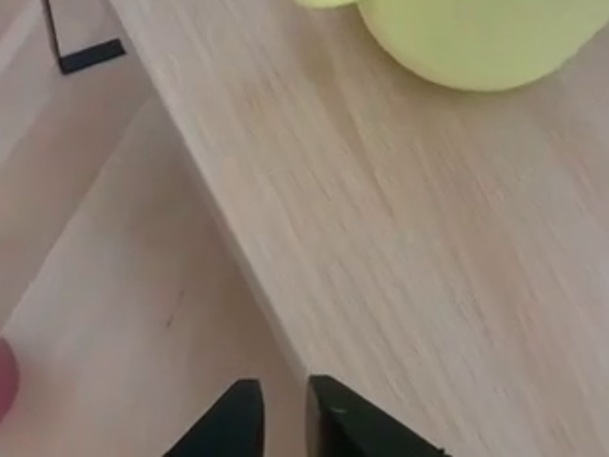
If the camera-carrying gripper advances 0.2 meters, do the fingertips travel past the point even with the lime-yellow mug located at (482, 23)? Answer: Yes
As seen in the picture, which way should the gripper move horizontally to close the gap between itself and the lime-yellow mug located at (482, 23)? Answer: Right
